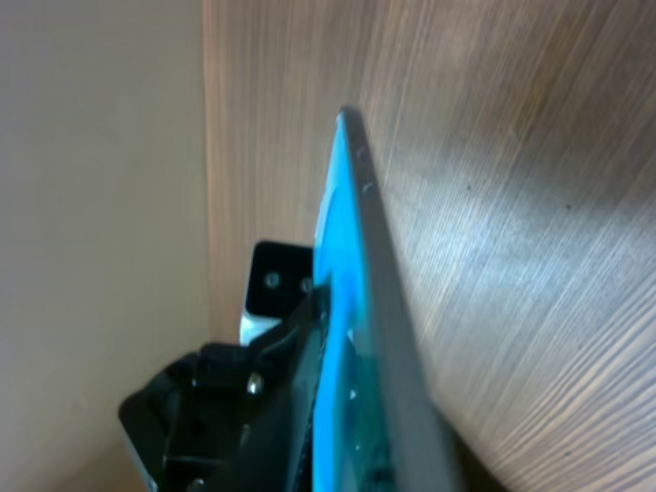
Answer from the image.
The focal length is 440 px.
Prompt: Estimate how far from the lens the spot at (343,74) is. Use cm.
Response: 41.1 centimeters

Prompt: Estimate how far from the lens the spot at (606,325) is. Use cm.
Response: 33.7 centimeters

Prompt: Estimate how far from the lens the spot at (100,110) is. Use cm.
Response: 48.4 centimeters

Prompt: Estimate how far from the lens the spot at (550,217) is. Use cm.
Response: 33.3 centimeters

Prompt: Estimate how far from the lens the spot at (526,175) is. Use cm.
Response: 33.2 centimeters

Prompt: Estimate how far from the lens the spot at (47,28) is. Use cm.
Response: 41.0 centimeters

